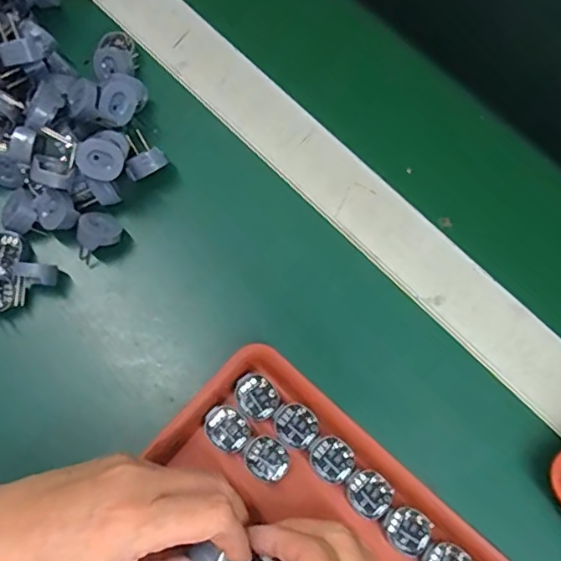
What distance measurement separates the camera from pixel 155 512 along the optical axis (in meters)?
0.257

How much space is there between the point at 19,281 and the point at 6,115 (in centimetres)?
10.7

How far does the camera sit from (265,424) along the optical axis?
345 millimetres

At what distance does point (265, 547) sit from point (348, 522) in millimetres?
65

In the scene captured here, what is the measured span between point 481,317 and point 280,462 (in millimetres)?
166

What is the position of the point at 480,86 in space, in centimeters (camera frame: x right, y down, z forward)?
(34.1, -33.1, 94.6)

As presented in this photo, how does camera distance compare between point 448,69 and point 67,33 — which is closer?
point 67,33

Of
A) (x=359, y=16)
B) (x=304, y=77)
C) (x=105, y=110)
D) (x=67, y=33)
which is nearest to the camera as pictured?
(x=105, y=110)

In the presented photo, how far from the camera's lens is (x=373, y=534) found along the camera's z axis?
32.8cm

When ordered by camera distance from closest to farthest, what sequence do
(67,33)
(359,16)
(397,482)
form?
1. (397,482)
2. (67,33)
3. (359,16)

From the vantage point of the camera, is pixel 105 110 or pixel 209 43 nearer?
pixel 105 110

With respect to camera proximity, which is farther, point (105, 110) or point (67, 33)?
point (67, 33)

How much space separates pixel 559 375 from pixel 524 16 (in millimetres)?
722

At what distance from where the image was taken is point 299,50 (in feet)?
3.346

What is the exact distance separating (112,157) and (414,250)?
21.1 cm

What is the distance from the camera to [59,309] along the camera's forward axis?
14.68 inches

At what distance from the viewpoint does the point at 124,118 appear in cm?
38.0

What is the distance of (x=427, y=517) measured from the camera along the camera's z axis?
0.328 metres

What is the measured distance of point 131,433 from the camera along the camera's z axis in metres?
0.349

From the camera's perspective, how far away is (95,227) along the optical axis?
0.367 metres

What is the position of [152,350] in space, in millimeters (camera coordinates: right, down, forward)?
(-83, 46, 362)

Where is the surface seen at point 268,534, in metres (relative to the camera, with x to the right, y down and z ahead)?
(-0.006, 0.133, 0.289)

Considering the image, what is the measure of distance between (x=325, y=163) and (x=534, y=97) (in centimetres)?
70.2
